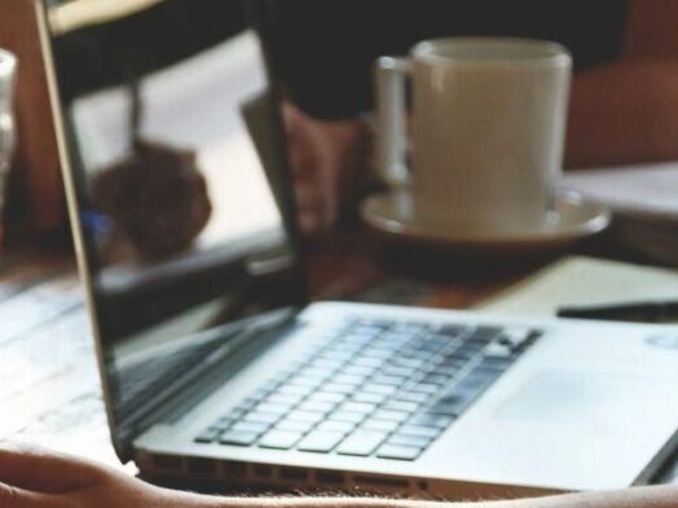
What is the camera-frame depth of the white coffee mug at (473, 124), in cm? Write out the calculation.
Edges: (374, 135), (565, 135)
Real size across the line of sight ≈ 10.4 cm
Apparent size = 565 − 374 = 191 px
Focal length ≈ 3590 px
Depth = focal length × real size / apparent size = 3590 × 10.4 / 191 = 195.5 cm
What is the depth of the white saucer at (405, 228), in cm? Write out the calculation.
Edges: (362, 220), (610, 220)
Real size across the line of sight ≈ 13.6 cm
Apparent size = 610 − 362 = 248 px
Depth = focal length × real size / apparent size = 3590 × 13.6 / 248 = 196.9 cm
